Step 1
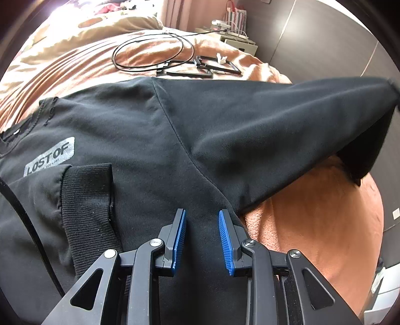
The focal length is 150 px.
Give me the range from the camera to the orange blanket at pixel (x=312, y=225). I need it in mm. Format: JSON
{"answer_mm": 128}

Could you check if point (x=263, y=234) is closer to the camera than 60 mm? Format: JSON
{"answer": false}

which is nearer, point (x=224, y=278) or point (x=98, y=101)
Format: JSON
{"answer": "point (x=224, y=278)"}

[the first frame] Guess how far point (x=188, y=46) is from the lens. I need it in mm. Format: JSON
{"answer_mm": 291}

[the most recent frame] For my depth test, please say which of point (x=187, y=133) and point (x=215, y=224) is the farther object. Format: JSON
{"answer": "point (x=187, y=133)"}

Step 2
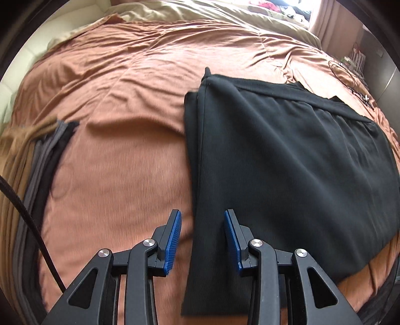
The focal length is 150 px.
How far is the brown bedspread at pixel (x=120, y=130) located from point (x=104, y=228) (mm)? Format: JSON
{"answer_mm": 122}

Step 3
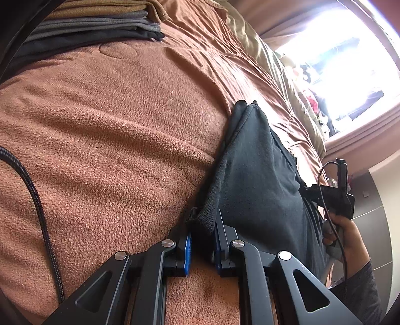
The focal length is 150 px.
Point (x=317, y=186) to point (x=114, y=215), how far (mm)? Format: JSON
{"answer_mm": 404}

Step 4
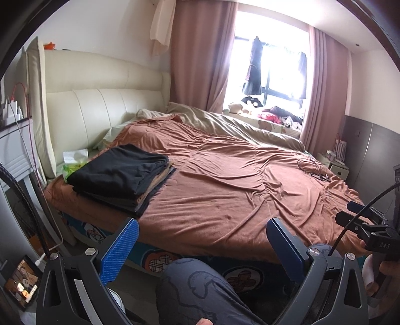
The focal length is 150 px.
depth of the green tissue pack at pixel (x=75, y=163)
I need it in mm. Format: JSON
{"answer_mm": 475}

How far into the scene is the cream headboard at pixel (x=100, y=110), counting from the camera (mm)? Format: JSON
{"answer_mm": 735}

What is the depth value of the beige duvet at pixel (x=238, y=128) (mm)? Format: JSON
{"answer_mm": 1400}

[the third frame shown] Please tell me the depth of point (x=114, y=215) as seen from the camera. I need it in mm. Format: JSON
{"answer_mm": 74}

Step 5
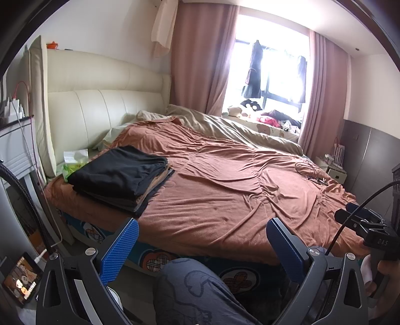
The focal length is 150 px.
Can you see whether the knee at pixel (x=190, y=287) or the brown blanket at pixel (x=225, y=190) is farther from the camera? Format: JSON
{"answer": "brown blanket"}

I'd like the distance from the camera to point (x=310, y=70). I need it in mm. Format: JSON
{"answer_mm": 1325}

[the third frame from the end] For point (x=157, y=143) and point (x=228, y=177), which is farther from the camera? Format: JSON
{"answer": "point (x=228, y=177)"}

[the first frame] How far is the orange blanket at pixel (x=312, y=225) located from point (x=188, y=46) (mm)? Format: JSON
{"answer_mm": 442}

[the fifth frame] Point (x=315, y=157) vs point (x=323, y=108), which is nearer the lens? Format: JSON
{"answer": "point (x=323, y=108)"}

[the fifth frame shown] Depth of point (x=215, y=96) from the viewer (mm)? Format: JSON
{"answer_mm": 1690}

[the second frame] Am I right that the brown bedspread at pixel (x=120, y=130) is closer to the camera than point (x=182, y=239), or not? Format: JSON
{"answer": false}

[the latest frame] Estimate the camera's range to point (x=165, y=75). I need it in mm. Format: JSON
{"answer_mm": 1594}

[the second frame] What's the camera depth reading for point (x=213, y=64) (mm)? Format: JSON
{"answer_mm": 281}

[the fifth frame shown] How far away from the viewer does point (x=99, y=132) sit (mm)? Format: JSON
{"answer_mm": 766}

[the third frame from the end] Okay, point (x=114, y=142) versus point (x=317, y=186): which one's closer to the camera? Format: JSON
{"answer": "point (x=114, y=142)"}

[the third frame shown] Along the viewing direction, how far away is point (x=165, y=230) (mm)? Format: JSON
{"answer_mm": 94}

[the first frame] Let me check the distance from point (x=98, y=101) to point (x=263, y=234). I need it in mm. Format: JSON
{"answer_mm": 263}

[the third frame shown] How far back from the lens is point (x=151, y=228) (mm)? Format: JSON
{"answer_mm": 86}

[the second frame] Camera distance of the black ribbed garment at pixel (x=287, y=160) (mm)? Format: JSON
{"answer_mm": 132}

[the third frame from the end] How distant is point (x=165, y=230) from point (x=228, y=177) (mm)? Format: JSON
{"answer_mm": 74}

